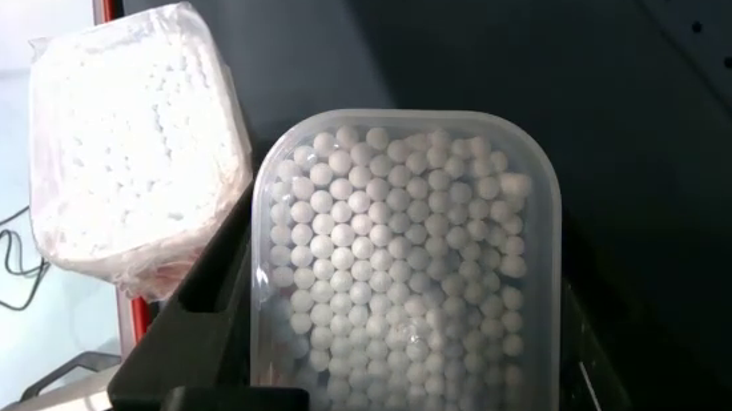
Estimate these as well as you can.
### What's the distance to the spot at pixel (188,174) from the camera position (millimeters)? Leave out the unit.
130

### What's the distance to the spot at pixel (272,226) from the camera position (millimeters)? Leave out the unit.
96

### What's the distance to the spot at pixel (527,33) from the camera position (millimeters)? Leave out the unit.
253

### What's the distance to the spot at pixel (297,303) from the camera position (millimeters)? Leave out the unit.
93

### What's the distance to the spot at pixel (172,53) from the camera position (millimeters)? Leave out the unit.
152

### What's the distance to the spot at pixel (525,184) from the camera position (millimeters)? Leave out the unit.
95

